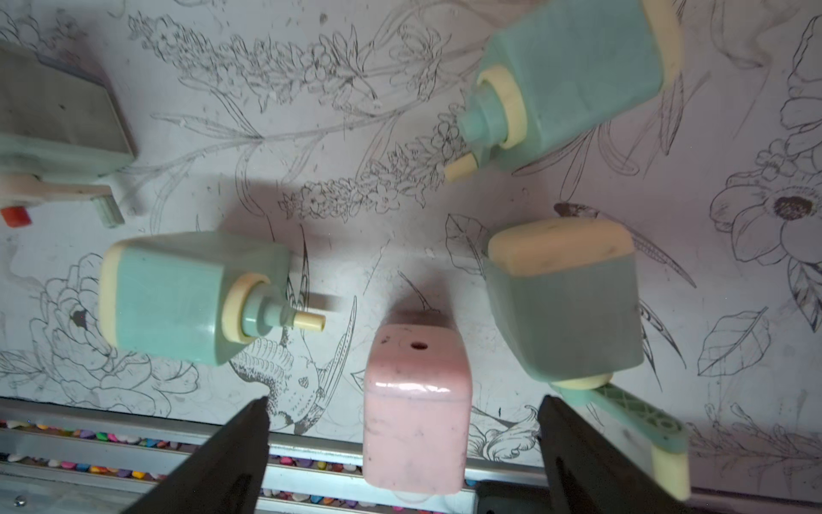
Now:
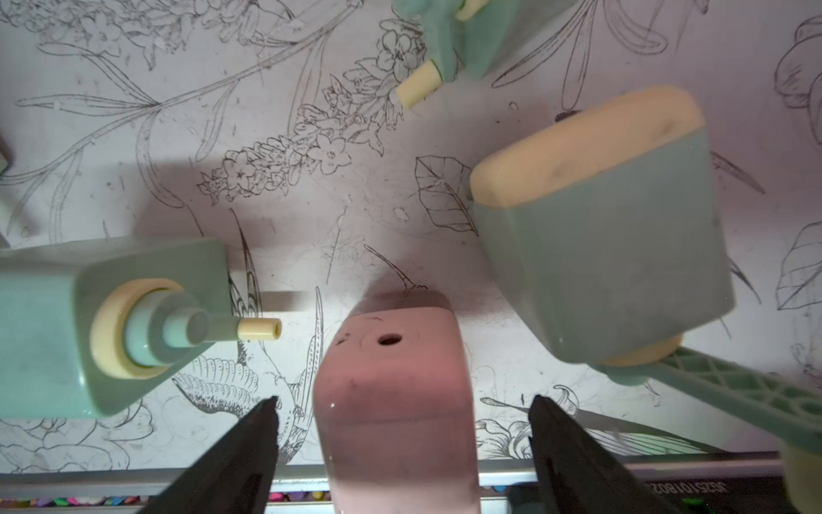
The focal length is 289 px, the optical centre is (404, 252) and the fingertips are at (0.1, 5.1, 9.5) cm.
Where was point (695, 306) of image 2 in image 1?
[619, 358]
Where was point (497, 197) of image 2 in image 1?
[507, 266]
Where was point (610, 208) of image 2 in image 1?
[574, 290]
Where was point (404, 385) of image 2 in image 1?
[431, 376]
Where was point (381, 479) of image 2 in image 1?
[404, 439]
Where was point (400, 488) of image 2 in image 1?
[416, 448]
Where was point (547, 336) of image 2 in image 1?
[526, 360]
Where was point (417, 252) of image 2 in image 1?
[436, 284]
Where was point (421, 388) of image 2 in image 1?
[442, 381]
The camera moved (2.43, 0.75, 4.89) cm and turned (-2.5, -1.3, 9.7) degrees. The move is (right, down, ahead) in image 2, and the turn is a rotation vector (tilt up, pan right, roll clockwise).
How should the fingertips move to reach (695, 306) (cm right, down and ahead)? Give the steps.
Same point in image 1: (619, 358)
Lens distortion: small
Corrected for the turn = (619, 358) rotated by (2.5, 1.3, -9.7) degrees = (641, 307)
Shift in x = 641 - 695 = -54 px
Pixels from centre = 641 - 404 = 237 px
Depth = (focal length * move right - pixels from centre * move ahead) / shift = (289 * 2.43 - 237 * 4.89) / (-54) = (702.27 - 1158.93) / (-54) = -456.66 / (-54) = 8.5 cm
Right of the camera = (x - centre x) * depth / focal length = (695 - 404) * 8.5 / 289 = 8.6 cm
Down from the camera = (y - centre y) * depth / focal length = (306 - 252) * 8.5 / 289 = 1.6 cm
From the fingertips = (right, down, depth) - fingertips = (8.6, 1.6, 8.5) - (0.1, 5.1, 9.5) = (8.5, -3.5, -1.0) cm
Between the fingers? no
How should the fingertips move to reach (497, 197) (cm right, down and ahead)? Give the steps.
Same point in image 1: (507, 266)
Lens distortion: small, but non-square pixels can throw off triangulation
Estimated depth: about 8.4 cm
Right of the camera = (x - centre x) * depth / focal length = (497 - 404) * 8.4 / 289 = 2.7 cm
Down from the camera = (y - centre y) * depth / focal length = (197 - 252) * 8.4 / 289 = -1.6 cm
From the fingertips = (right, down, depth) - fingertips = (2.7, -1.6, 8.4) - (0.1, 5.1, 9.5) = (2.6, -6.7, -1.1) cm
Between the fingers? no
